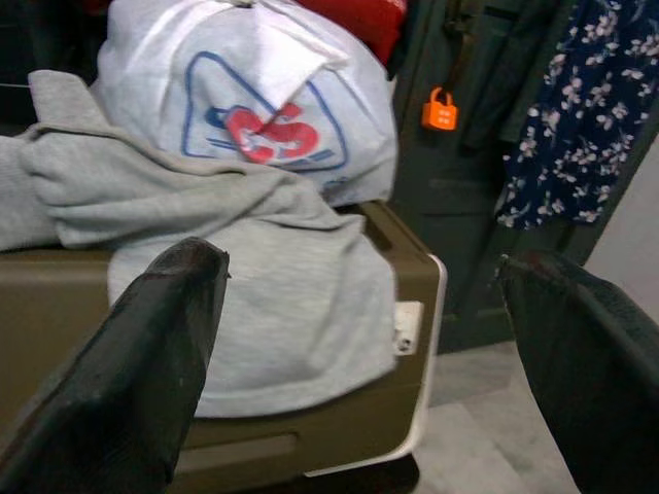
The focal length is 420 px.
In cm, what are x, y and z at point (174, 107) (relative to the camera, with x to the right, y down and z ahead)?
(-13.5, -11.7, 36.2)

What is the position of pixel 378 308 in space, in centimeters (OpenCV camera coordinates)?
(3.8, 5.1, 32.9)

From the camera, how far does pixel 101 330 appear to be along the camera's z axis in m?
0.062

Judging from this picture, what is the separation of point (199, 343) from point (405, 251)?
0.323 m

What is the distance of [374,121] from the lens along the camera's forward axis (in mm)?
431

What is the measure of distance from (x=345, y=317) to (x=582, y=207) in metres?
0.937

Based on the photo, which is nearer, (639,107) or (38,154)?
(38,154)

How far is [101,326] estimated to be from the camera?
63mm

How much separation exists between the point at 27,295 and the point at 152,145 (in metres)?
0.153

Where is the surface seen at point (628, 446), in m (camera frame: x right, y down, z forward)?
(0.044, 0.030, 0.062)

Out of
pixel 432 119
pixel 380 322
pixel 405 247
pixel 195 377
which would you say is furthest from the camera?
pixel 432 119

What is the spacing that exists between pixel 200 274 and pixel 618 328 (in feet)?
0.236

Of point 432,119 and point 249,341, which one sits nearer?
point 249,341

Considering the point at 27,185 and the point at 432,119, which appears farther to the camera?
the point at 432,119

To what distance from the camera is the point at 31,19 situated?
311 mm

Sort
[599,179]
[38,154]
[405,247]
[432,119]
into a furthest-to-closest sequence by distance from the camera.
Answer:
[599,179], [432,119], [405,247], [38,154]

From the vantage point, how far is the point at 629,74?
89.3cm

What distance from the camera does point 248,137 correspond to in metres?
0.374

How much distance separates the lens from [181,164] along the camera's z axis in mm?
310

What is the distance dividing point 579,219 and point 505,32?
497 mm

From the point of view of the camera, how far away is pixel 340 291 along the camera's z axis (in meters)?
0.310

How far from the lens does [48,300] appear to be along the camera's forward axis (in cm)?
27.2

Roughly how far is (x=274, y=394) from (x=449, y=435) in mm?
876
